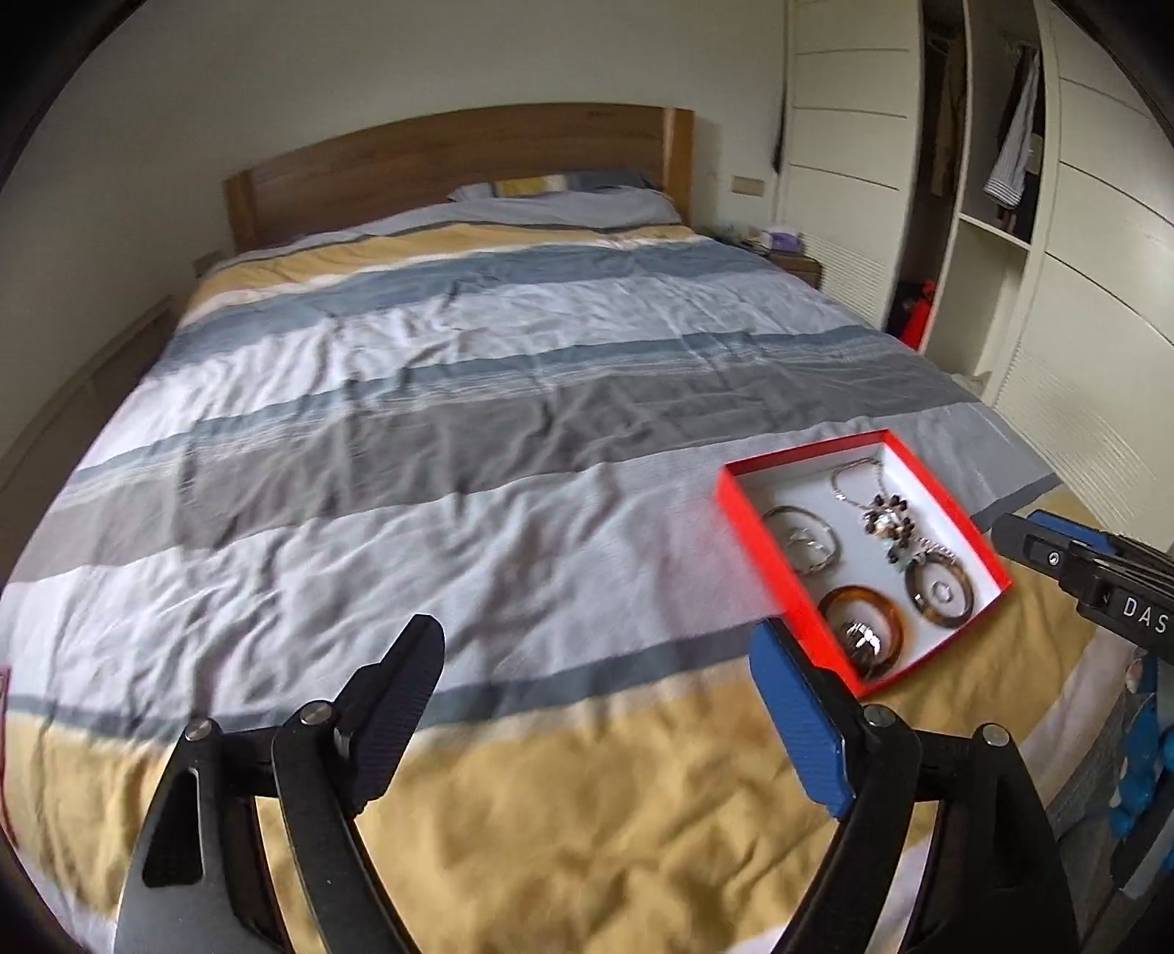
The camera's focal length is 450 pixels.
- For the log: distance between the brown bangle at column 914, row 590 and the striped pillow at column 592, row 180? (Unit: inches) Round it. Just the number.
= 65
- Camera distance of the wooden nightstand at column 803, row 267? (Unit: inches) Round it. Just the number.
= 60
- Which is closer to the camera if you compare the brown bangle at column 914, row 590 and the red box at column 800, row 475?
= brown bangle
